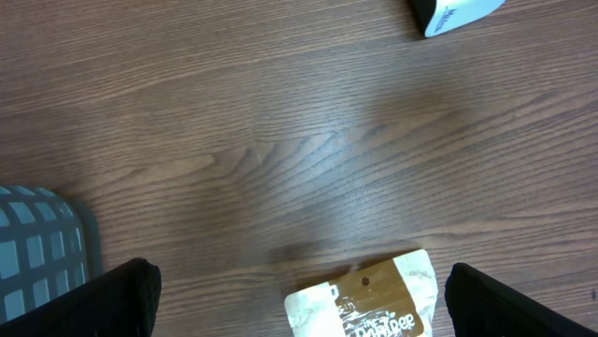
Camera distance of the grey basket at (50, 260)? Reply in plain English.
9.1 in or so.
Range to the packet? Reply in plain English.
Maybe 10.6 in.
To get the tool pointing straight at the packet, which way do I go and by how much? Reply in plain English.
Needs 2.7 in to the right and 6.1 in down to point at the packet.
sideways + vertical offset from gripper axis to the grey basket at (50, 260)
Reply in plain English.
In the gripper's frame, pointing the fingers straight at the grey basket at (50, 260) calls for a shift of 7.5 in to the left and 3.7 in down.
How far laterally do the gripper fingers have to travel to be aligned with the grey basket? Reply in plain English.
7.5 in to the left, approximately.
